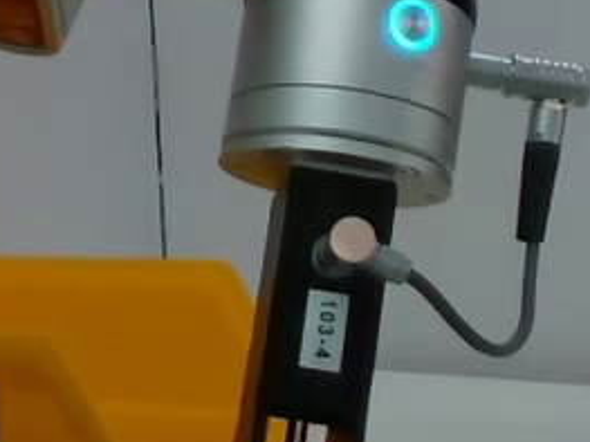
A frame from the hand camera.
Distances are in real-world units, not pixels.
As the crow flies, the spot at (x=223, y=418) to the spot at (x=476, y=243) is 34.7 cm.
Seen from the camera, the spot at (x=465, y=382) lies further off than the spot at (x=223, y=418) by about 28.3 cm.
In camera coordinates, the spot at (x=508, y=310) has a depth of 84.9 cm.
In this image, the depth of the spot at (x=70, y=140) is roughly 82.2 cm.
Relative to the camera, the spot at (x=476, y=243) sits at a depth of 85.0 cm.
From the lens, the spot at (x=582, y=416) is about 74.2 cm away.
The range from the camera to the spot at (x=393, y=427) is 73.5 cm.
